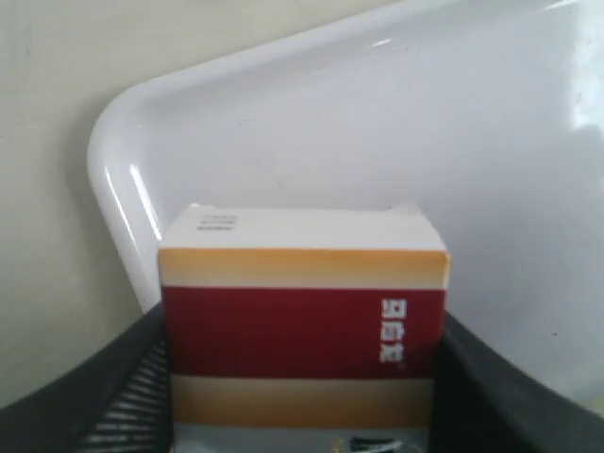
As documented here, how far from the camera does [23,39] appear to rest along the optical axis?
0.17 m

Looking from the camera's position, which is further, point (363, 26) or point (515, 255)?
point (515, 255)

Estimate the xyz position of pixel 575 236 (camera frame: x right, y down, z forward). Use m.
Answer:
(0.127, 0.014, 0.217)

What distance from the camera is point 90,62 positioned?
0.583ft

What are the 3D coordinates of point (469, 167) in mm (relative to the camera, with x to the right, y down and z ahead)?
(74, -17, 205)

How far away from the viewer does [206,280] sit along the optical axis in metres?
0.09

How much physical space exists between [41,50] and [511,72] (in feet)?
0.62

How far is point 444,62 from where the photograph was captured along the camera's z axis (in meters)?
0.20

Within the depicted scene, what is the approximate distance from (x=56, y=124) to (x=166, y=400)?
0.414 feet

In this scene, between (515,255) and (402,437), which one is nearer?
(402,437)

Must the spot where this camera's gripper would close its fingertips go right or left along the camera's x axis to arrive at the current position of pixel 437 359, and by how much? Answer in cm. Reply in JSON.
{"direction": "right", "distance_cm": 2.6}

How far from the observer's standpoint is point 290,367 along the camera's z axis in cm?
9.3

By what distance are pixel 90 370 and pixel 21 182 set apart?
127mm

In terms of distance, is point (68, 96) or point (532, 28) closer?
point (68, 96)

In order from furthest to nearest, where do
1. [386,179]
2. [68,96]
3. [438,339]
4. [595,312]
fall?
1. [595,312]
2. [386,179]
3. [68,96]
4. [438,339]

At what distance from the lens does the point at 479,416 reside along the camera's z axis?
76 millimetres

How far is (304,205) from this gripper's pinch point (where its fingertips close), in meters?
0.08

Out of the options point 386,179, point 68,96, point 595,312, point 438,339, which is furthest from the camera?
point 595,312

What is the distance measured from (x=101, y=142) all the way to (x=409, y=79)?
125 millimetres

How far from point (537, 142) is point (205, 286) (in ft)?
0.58

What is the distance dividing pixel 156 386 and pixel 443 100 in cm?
16.2

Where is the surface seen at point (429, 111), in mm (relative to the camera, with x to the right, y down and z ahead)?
(55, -40, 199)

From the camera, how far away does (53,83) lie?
6.95 inches

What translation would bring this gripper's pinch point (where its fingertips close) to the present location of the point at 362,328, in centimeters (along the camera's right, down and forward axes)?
(1.1, -0.8, -2.8)

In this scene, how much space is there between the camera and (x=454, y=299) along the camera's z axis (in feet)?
0.69

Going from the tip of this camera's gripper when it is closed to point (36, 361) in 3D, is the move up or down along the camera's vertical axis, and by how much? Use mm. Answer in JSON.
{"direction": "down", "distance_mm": 30}

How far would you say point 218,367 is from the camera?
0.09m
